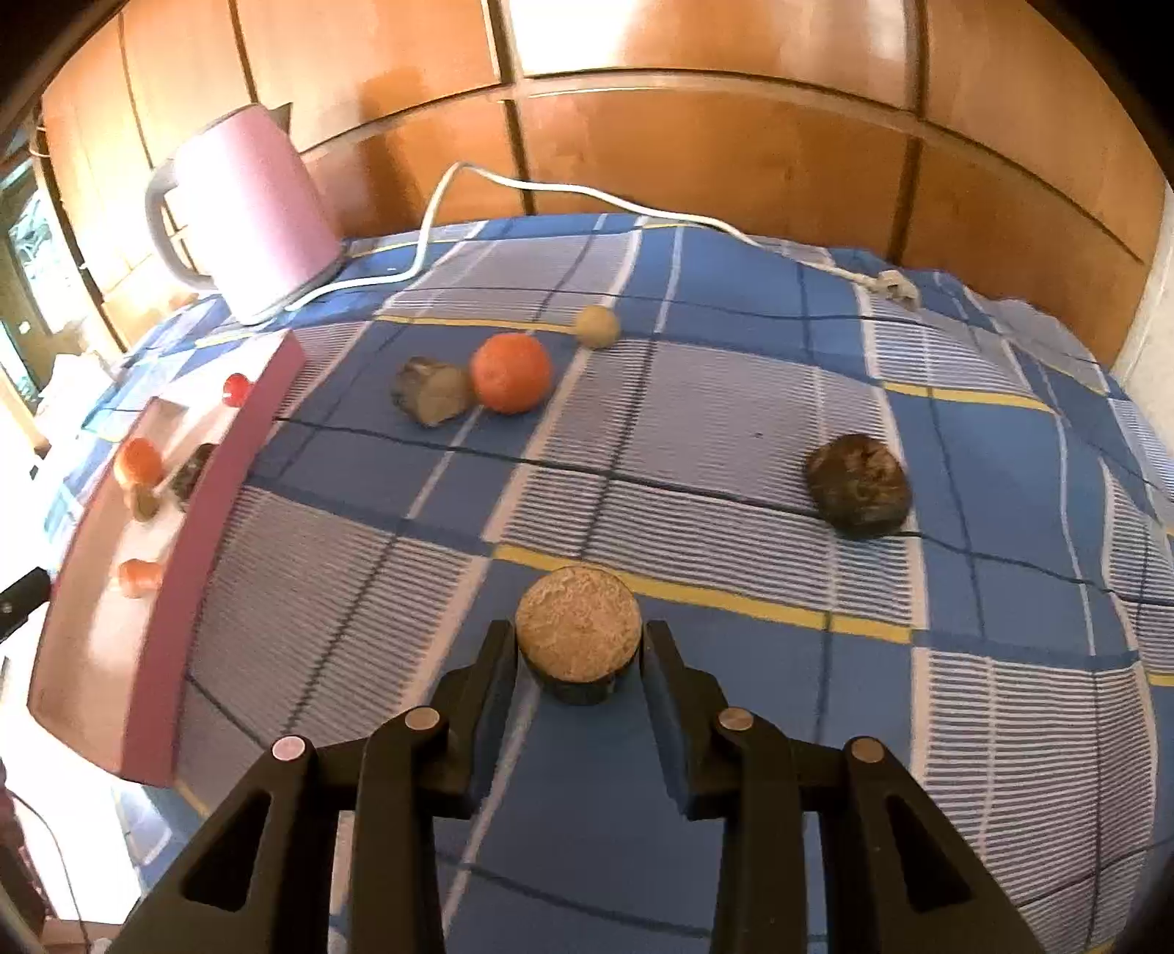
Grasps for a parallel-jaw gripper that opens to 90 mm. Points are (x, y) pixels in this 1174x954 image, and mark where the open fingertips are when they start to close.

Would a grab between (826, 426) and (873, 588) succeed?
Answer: Yes

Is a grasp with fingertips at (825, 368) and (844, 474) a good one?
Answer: No

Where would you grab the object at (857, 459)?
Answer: [[784, 451], [920, 541]]

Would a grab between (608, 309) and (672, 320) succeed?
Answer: No

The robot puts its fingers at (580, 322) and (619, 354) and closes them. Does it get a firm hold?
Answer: Yes

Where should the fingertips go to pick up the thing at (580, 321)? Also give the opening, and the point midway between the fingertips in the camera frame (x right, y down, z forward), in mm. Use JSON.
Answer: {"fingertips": [[562, 364], [621, 315]], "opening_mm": 64, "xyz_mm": [10, -101, 248]}

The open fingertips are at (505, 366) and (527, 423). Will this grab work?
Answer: Yes

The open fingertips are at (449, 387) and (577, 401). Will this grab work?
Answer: No

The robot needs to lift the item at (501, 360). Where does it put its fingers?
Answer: [[459, 418], [575, 381]]

